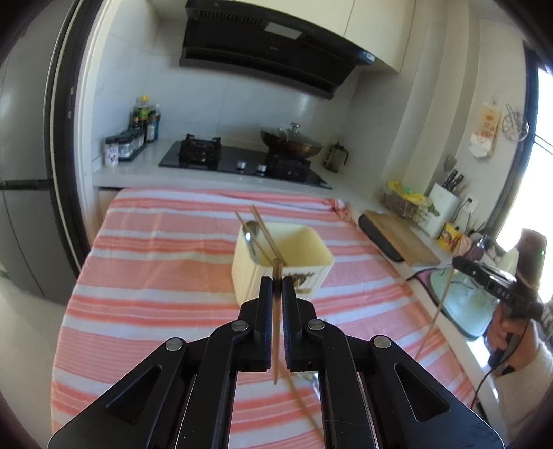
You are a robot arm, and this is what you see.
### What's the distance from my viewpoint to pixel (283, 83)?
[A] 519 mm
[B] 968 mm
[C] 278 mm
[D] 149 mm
B

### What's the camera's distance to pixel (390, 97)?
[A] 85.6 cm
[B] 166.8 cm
A

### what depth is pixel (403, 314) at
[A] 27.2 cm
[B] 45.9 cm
B

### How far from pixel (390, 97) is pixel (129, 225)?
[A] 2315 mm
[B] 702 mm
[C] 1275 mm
C

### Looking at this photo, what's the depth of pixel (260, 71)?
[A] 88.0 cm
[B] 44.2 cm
A

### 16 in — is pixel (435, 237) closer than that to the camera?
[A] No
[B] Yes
A

